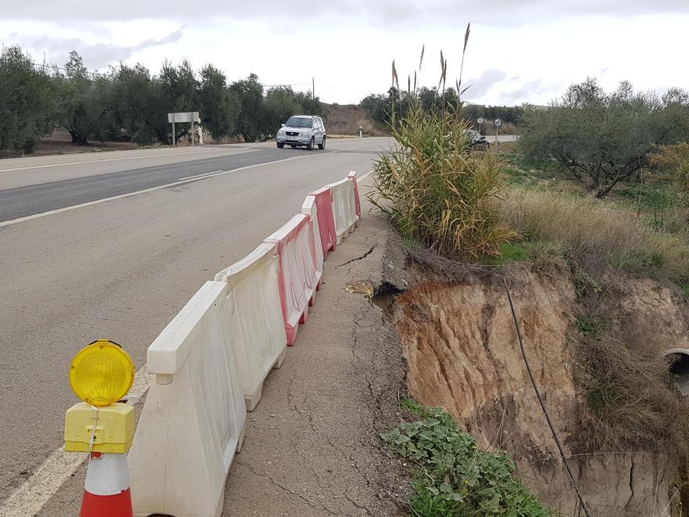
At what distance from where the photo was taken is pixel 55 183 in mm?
14731

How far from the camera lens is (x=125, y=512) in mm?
2997

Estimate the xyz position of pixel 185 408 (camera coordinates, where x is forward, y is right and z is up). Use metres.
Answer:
(3.24, -0.72, -0.69)

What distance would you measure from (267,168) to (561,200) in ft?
34.2

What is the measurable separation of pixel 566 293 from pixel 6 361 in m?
8.34

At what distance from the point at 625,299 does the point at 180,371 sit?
9.83 meters

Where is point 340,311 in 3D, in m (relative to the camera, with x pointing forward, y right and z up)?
(7.27, -0.04, -0.54)

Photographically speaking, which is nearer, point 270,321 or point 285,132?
point 270,321

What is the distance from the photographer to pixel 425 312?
9326 mm

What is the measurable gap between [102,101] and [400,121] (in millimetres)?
39003

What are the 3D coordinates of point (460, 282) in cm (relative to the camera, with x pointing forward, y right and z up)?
(996, 165, -34)

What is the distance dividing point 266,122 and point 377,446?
5332 cm

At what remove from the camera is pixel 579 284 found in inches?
445

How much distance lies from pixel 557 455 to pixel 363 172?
12916 mm

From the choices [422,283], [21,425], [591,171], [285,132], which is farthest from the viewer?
[285,132]

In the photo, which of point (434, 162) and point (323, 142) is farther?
point (323, 142)

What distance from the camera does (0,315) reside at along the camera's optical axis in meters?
6.28

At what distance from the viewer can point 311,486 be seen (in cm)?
392

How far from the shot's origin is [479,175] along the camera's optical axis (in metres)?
9.97

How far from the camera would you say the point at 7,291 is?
699 centimetres

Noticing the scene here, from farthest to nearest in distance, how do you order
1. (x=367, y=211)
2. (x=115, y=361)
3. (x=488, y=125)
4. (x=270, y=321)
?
(x=488, y=125) → (x=367, y=211) → (x=270, y=321) → (x=115, y=361)

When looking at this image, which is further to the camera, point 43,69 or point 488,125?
point 488,125

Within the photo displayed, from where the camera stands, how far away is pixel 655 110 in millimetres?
23222
